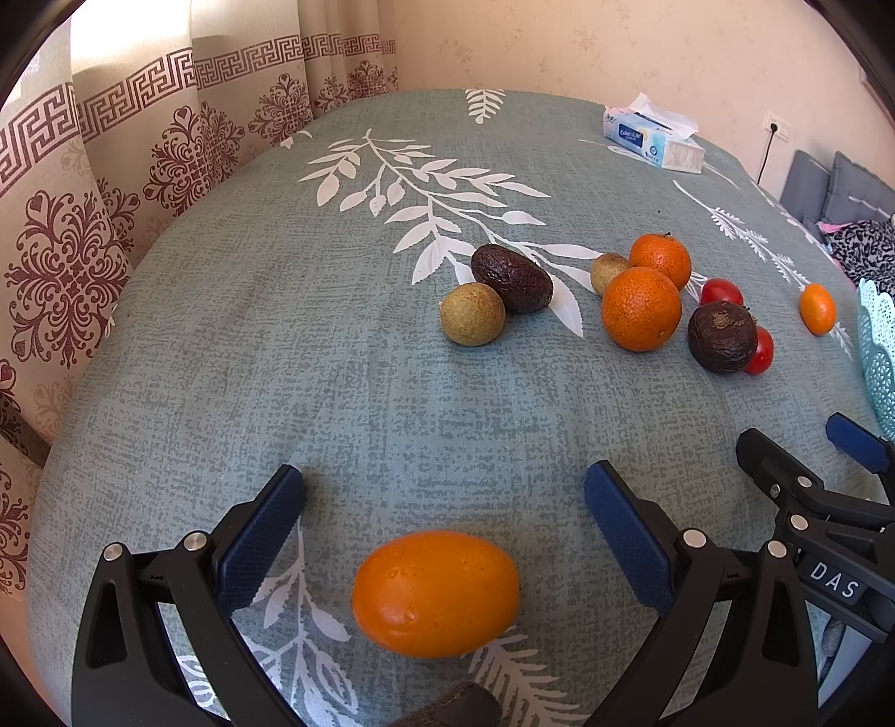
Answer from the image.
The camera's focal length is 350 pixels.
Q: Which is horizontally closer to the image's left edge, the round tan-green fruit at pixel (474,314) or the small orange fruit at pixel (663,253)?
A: the round tan-green fruit
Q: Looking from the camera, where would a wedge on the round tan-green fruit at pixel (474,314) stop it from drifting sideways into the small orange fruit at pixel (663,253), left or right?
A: right
